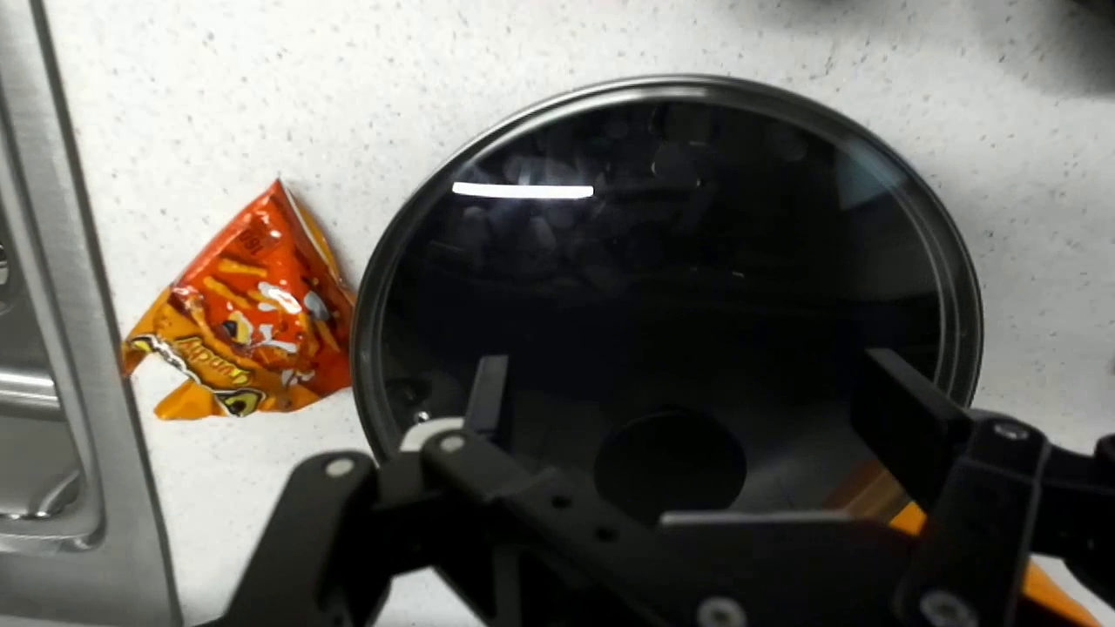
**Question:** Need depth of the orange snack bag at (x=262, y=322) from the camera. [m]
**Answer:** Approximately 0.299 m.

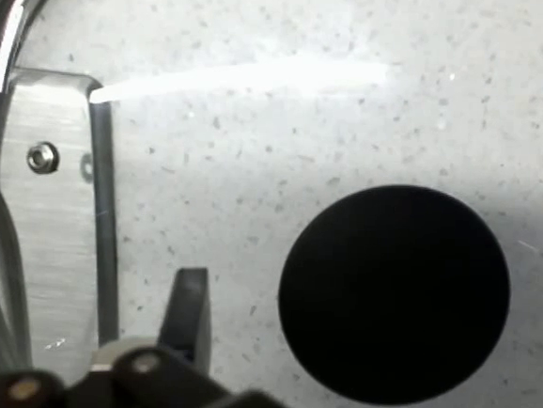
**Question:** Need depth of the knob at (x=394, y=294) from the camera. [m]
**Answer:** Approximately 0.168 m.

